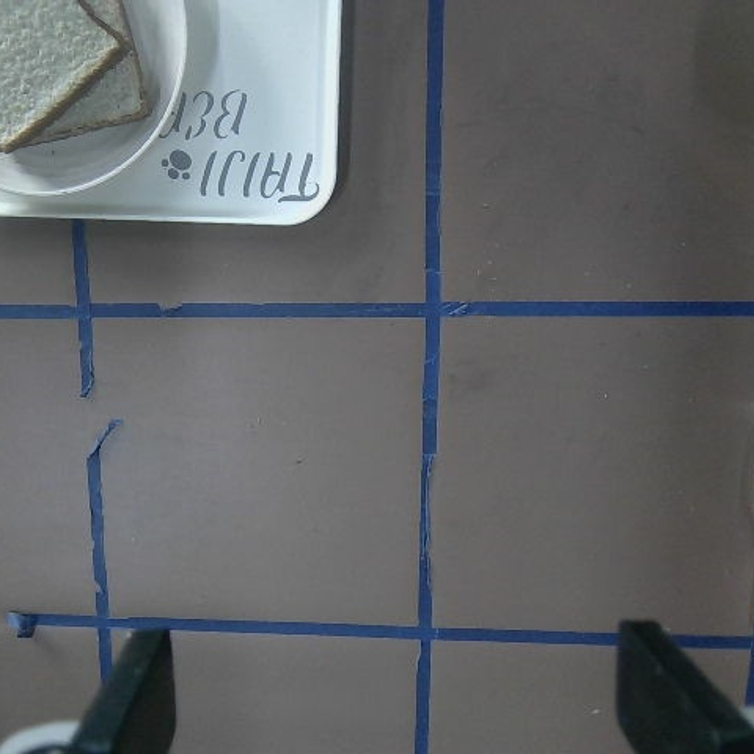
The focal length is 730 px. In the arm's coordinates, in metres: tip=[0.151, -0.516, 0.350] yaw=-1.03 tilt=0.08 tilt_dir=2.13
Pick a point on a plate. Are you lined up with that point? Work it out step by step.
Plate: pixel (76, 164)
Spot straight below the gripper: (396, 402)
Error right in the image ≈ -0.214 m
Error up in the image ≈ 0.170 m
Image right, in the arm's axes = (cos(yaw), sin(yaw)) = (cos(-1.03), sin(-1.03)) = (0.515, -0.857)
Image up, in the arm's axes = (-sin(yaw), cos(yaw)) = (0.857, 0.515)
Move = error right · image right + error up · image up = -0.214 · (0.515, -0.857) + 0.170 · (0.857, 0.515) = (0.035, 0.271) m
Goal = tip + move = (0.151, -0.516) + (0.035, 0.271) = (0.186, -0.245) m
Length of the move = √(0.035² + 0.271²) = 0.273 m
Lined up (within 0.02 m)? 0.273 ≥ 0.02, so no
